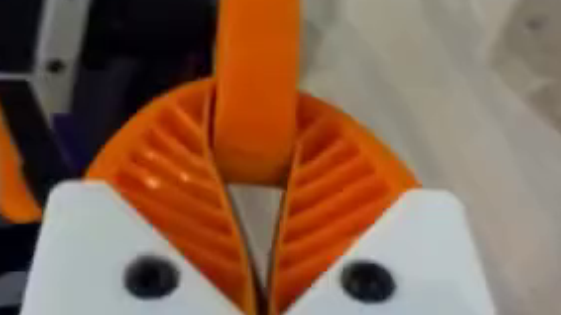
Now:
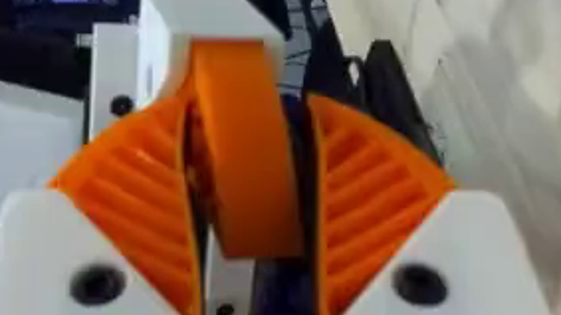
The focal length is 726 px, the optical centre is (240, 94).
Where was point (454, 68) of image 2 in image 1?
out of view
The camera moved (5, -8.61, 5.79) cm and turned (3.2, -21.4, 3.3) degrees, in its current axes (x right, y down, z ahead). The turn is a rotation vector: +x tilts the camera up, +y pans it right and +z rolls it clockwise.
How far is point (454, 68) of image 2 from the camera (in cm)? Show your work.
Same point in image 1: out of view, so can't triangulate
Depth by eye ≈ 40.1 cm
